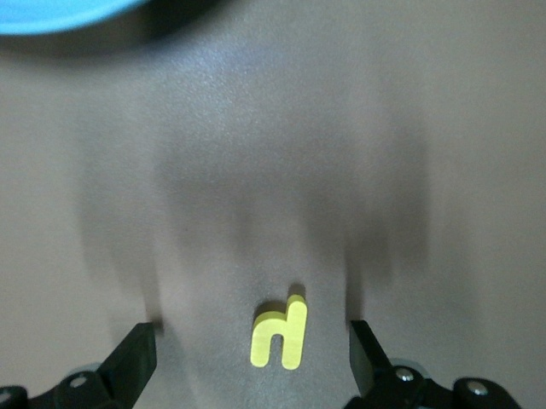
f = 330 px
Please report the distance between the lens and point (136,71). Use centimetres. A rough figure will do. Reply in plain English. Point (136,71) is at a depth of 13 cm.
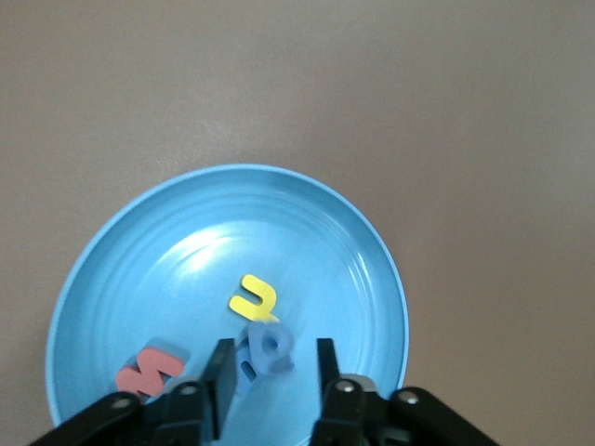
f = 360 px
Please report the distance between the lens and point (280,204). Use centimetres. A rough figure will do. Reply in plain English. Point (280,204) is at a depth of 22 cm.
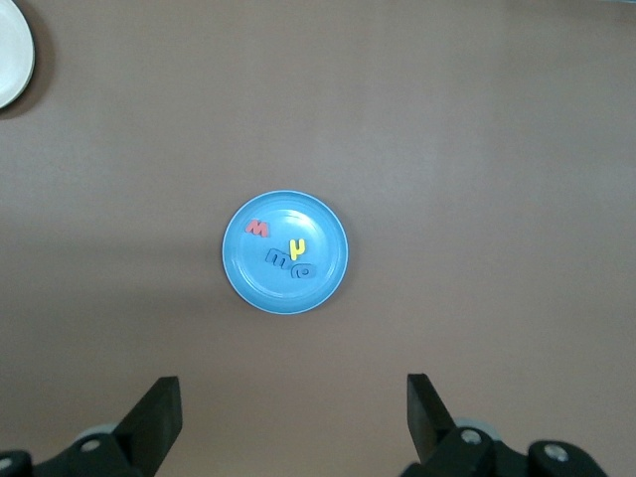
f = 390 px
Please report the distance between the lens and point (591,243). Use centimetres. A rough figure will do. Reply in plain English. Point (591,243) is at a depth of 64 cm.
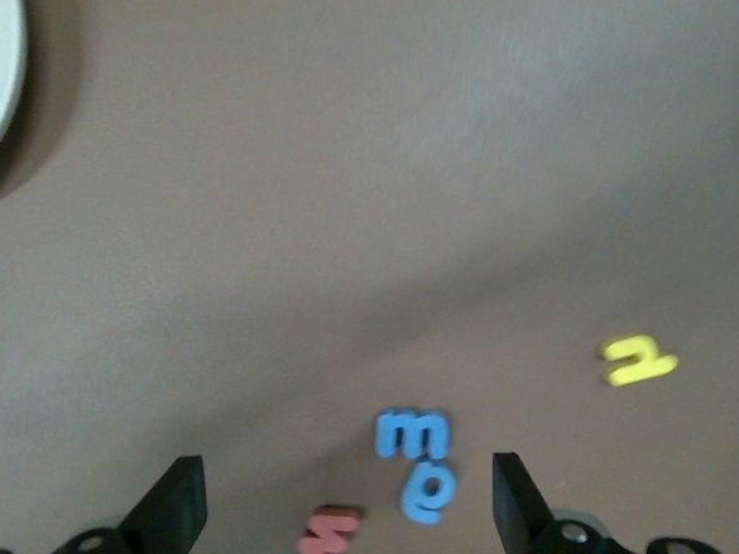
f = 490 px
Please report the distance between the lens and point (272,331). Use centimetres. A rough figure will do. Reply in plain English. Point (272,331) is at a depth of 26 cm.
